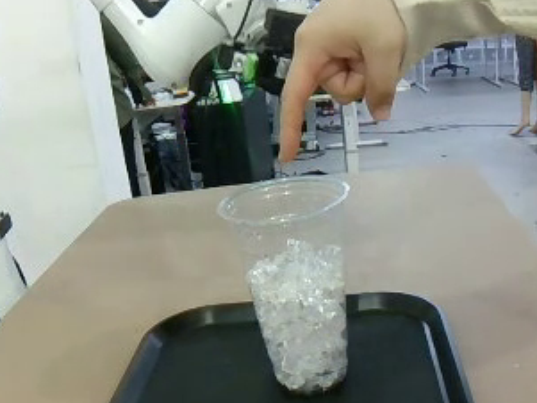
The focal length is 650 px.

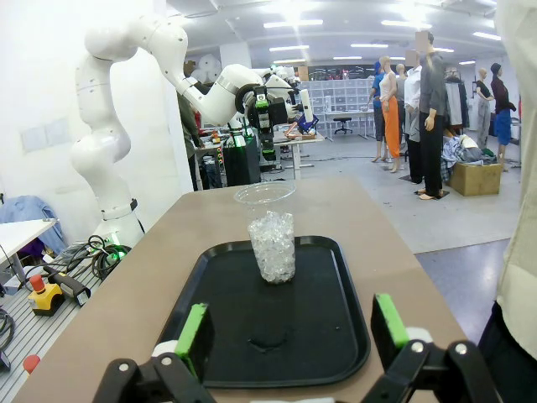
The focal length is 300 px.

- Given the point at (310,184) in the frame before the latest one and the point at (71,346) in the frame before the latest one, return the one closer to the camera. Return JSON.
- {"value": "point at (310,184) in the frame before the latest one"}
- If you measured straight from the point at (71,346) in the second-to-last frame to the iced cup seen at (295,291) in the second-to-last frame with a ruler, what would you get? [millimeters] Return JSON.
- {"value_mm": 274}
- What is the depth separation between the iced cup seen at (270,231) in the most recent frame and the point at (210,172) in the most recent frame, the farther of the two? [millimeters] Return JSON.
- {"value_mm": 3035}
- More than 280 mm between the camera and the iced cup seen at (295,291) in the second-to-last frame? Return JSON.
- {"value": true}
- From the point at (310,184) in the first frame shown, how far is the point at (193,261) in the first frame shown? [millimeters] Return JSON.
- {"value_mm": 317}
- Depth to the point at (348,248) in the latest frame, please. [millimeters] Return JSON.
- {"value_mm": 553}
